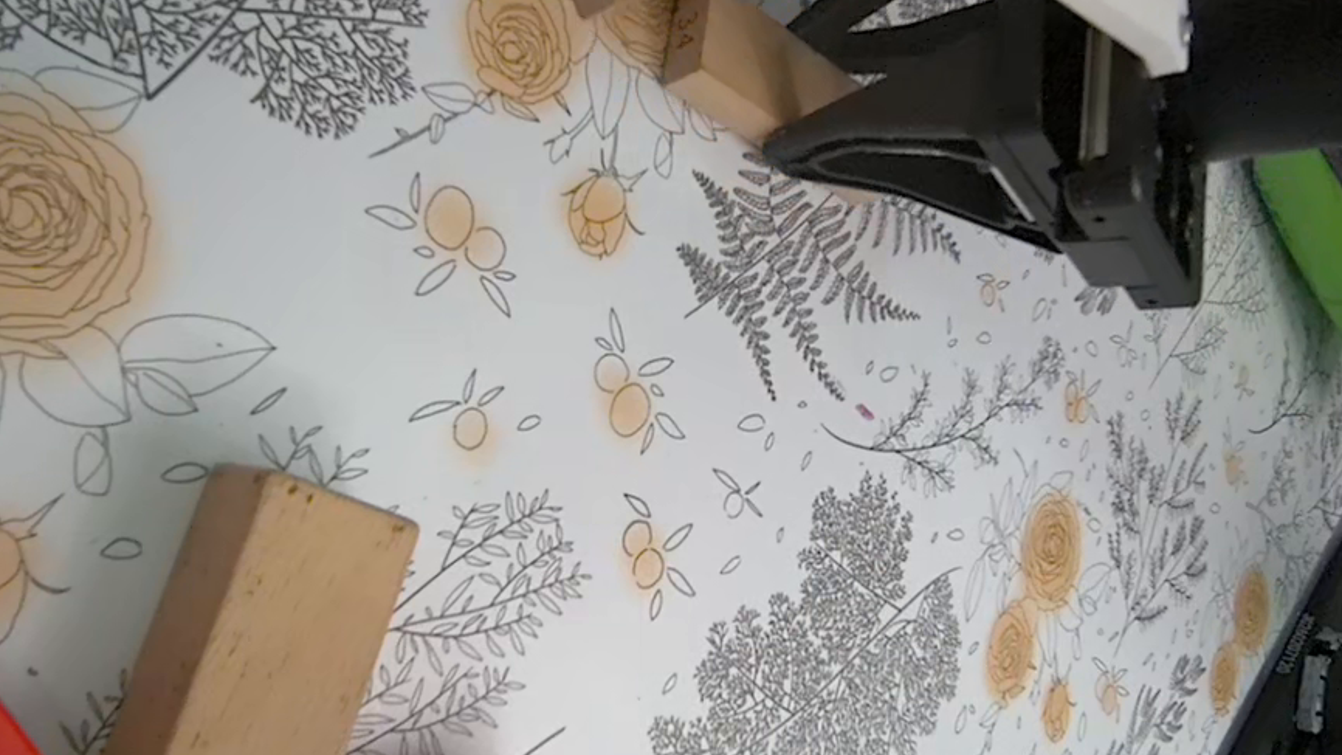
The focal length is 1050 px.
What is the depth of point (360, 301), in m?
0.209
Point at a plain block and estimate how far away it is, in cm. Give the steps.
Location: (279, 596)
Opposite edges: (143, 646), (354, 723)
Span in pixels = √((354 - 143)² + (723 - 646)²) = 225 px
True span ≈ 3.8 cm
Depth = focal length × true span / span in pixels = 1050 × 3.8 / 225 = 17.7 cm
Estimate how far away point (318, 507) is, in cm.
17.5
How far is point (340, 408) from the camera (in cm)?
20.7
